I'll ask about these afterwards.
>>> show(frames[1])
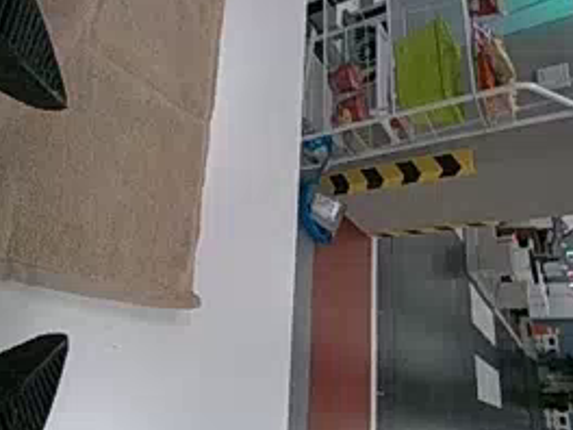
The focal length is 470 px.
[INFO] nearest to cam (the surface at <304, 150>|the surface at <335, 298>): The surface at <304, 150>
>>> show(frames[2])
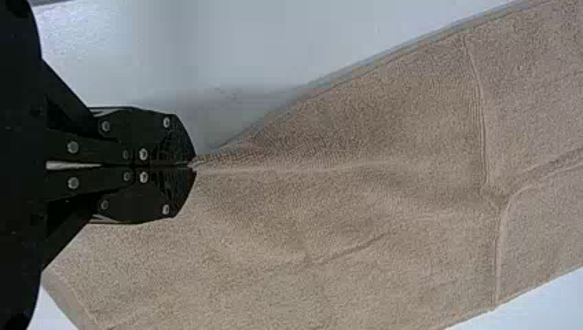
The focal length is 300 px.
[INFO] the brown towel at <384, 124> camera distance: 0.24 metres
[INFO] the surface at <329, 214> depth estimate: 0.26 metres
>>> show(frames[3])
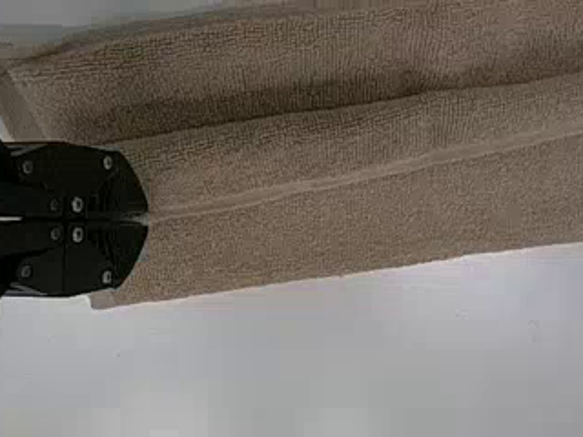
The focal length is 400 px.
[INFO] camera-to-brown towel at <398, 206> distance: 0.26 metres
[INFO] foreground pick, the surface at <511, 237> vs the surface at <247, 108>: The surface at <247, 108>
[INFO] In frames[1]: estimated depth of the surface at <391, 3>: 2.18 metres
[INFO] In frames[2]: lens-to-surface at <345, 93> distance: 0.23 metres
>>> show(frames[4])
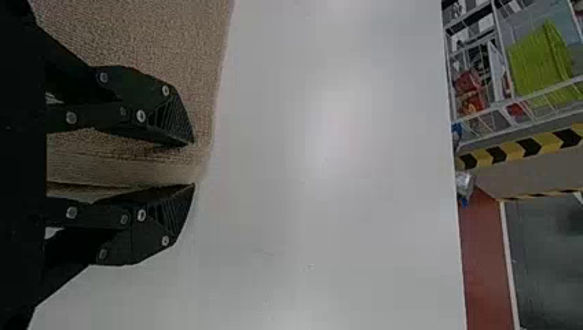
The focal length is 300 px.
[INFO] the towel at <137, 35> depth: 0.20 metres
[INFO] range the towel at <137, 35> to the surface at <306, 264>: 0.22 metres
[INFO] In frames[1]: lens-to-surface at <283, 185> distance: 0.61 metres
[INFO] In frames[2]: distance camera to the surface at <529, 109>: 0.28 metres
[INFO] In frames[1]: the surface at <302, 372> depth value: 2.22 metres
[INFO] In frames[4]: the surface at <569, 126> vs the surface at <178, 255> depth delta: 1.52 metres
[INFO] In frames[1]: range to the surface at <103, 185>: 0.36 metres
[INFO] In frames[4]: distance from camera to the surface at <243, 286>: 0.22 metres
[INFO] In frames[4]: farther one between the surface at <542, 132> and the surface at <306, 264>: The surface at <542, 132>
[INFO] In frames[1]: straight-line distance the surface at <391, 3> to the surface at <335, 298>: 1.52 metres
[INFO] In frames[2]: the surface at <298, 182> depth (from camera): 0.24 metres
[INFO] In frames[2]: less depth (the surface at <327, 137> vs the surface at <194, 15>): The surface at <194, 15>
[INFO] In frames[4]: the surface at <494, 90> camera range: 1.91 metres
